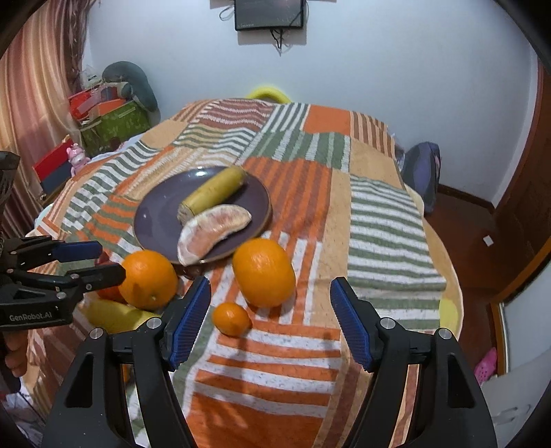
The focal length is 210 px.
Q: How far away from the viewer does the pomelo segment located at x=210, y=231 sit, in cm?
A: About 23.5 cm from the camera.
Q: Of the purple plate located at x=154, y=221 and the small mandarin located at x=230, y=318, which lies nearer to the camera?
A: It's the small mandarin.
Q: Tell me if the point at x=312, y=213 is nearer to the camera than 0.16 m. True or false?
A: false
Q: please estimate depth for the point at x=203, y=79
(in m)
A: Estimated at 1.124 m.
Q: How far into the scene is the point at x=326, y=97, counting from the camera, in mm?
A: It's roughly 1084 mm from the lens.
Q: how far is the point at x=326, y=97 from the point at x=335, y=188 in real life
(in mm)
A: It comes to 1082 mm.
